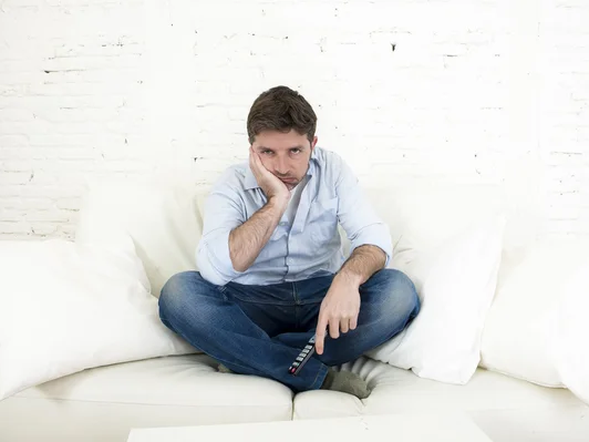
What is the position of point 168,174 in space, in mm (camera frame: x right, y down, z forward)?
(-564, -209, 2480)

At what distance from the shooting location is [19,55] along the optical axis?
244 centimetres

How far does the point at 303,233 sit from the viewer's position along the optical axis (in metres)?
1.93

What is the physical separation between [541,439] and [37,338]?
1.34 meters

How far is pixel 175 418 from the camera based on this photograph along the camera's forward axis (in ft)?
4.64

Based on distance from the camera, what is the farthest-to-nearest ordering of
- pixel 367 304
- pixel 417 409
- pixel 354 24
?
pixel 354 24, pixel 367 304, pixel 417 409

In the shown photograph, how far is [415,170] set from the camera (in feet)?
8.13

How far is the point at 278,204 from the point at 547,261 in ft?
2.71

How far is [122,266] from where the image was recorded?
1793mm

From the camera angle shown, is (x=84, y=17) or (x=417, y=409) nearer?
(x=417, y=409)

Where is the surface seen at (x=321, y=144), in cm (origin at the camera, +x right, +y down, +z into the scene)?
(12, -34, 243)

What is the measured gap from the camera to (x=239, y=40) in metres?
2.39

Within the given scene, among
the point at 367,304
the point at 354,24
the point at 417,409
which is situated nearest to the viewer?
the point at 417,409

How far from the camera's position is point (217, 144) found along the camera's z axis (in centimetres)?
246

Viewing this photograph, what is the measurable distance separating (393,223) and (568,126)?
1.02 m

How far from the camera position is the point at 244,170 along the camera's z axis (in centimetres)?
198

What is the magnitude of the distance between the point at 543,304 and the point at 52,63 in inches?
85.7

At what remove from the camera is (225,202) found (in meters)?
1.85

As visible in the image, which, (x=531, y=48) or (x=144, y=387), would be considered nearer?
(x=144, y=387)

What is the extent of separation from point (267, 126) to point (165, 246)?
0.59 m

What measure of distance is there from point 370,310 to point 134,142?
1.40 m

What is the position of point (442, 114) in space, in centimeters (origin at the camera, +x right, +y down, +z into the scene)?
(65, -47, 244)
